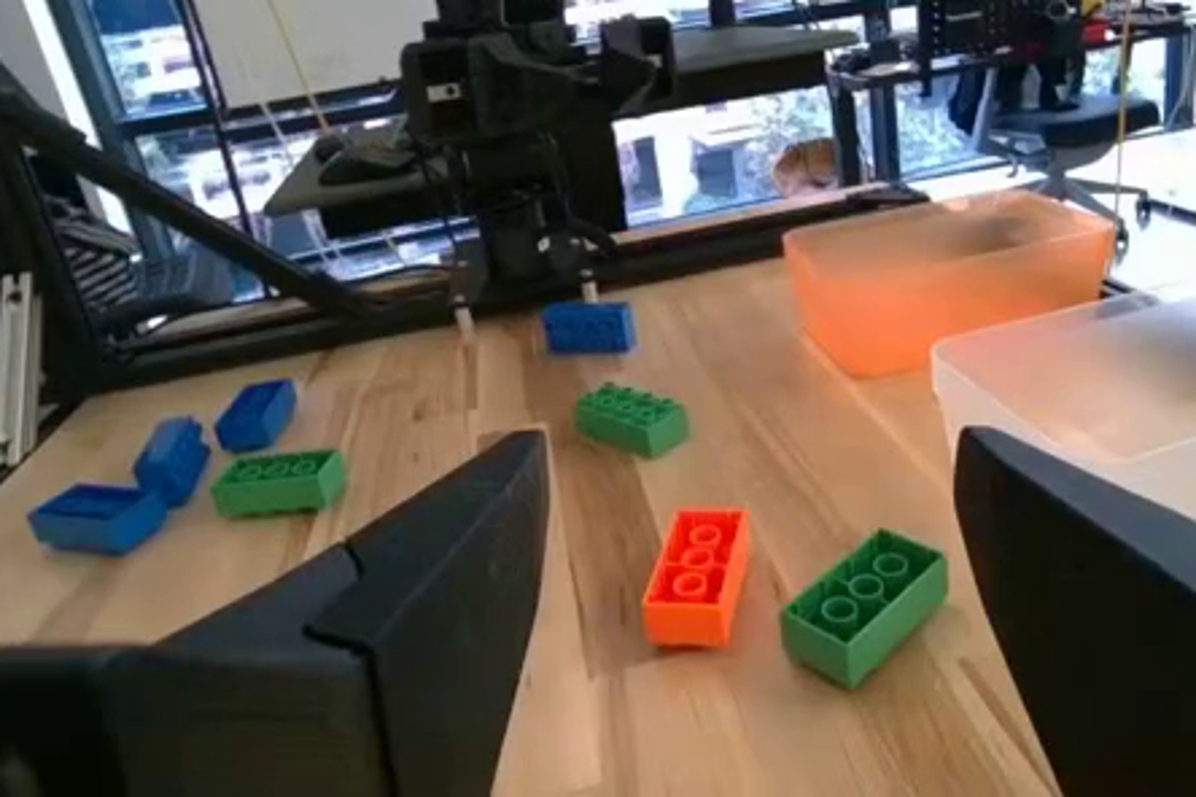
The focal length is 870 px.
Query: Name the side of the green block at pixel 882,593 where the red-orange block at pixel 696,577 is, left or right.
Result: left
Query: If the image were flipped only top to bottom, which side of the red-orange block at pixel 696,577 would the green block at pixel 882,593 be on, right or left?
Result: right
